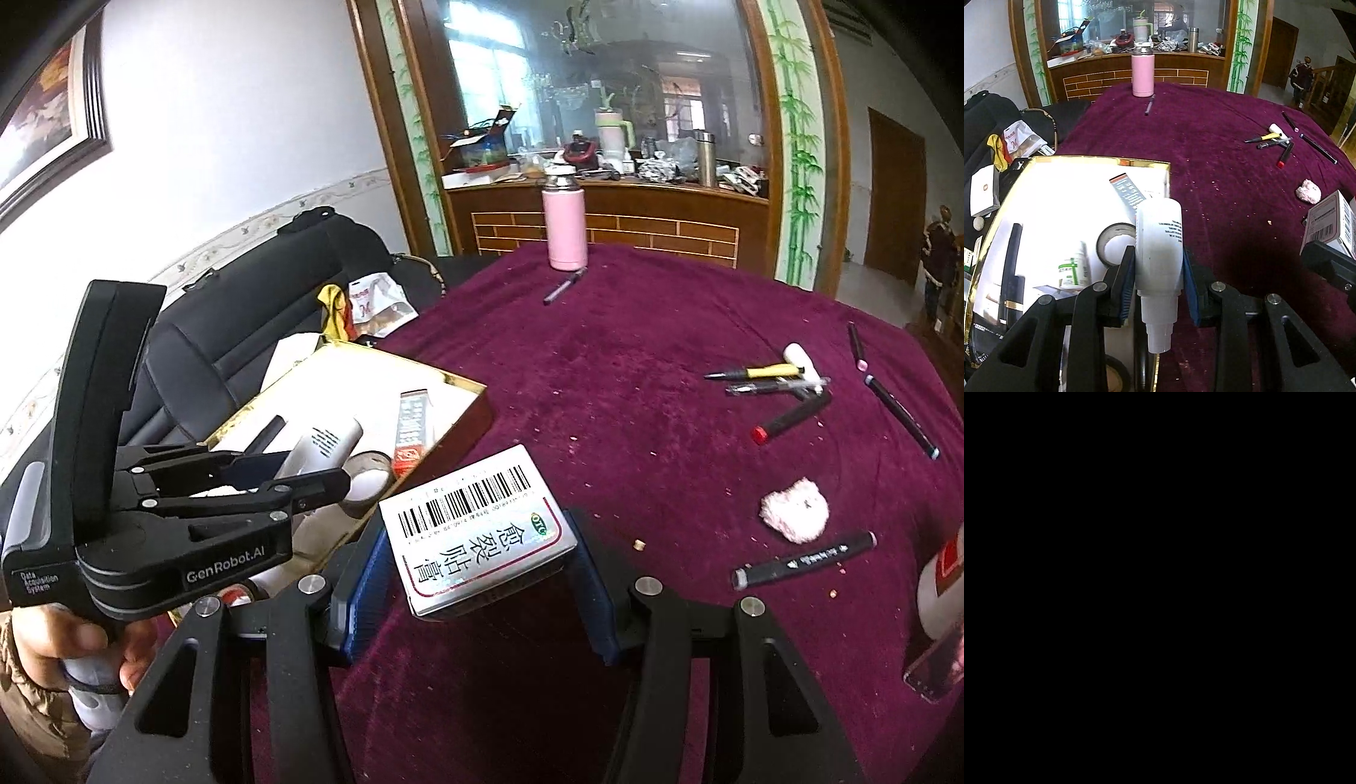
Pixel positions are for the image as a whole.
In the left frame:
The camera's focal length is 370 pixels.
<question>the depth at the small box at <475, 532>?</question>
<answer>roughly 9.4 centimetres</answer>
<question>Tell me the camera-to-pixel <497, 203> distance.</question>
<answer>roughly 121.2 centimetres</answer>
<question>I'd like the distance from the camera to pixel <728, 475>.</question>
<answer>roughly 24.4 centimetres</answer>
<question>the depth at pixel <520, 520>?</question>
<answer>roughly 9.5 centimetres</answer>
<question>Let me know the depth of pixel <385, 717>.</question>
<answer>roughly 16.1 centimetres</answer>
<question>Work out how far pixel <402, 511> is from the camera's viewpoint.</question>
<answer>roughly 9.9 centimetres</answer>
